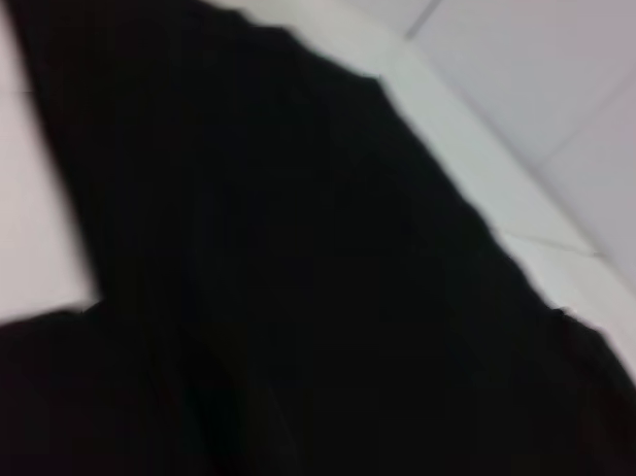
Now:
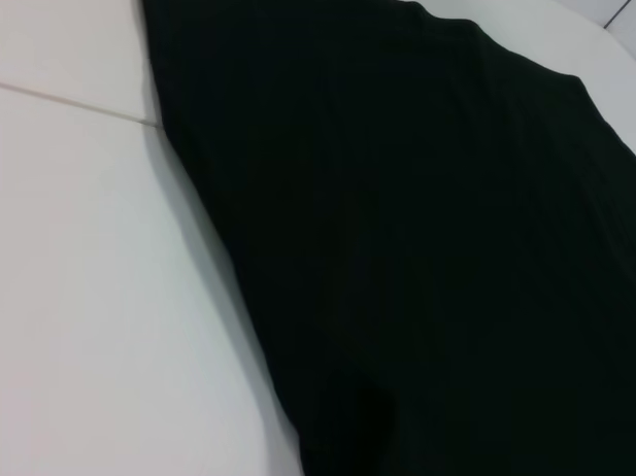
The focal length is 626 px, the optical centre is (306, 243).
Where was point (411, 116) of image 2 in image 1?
[238, 105]
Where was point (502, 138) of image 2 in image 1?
[312, 125]
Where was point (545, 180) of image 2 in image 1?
[346, 159]
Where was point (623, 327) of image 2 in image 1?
[400, 263]
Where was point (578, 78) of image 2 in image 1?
[376, 80]
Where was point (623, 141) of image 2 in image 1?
[409, 132]
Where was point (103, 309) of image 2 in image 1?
out of view
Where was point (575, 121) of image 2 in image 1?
[371, 115]
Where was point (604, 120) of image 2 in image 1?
[395, 115]
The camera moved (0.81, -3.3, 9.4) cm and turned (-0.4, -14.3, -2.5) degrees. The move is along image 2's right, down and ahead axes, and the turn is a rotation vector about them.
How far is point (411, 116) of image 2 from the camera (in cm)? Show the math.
In image 1: (238, 105)
Lens distortion: small
Corrected for the turn = (238, 105) rotated by (0.4, 14.3, 2.5) degrees = (401, 100)
Shift in y = 100 - 116 = -16 px
Pixels from centre = 100 - 243 = -143 px
Depth = (focal length * move down - pixels from centre * move ahead) / shift = (626 * (-3.3) - (-143) * 9.4) / (-16) = (-2065.8 - (-1344.2)) / (-16) = -721.6 / (-16) = 45.1 cm
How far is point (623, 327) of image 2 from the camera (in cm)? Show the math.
In image 1: (400, 263)
Lens distortion: small
Corrected for the turn = (400, 263) rotated by (0.4, 14.3, 2.5) degrees = (569, 268)
Shift in y = 268 - 327 = -59 px
Pixels from centre = 268 - 243 = 25 px
Depth = (focal length * move down - pixels from centre * move ahead) / shift = (626 * (-3.3) - 25 * 9.4) / (-59) = (-2065.8 - 235) / (-59) = -2300.8 / (-59) = 39.0 cm
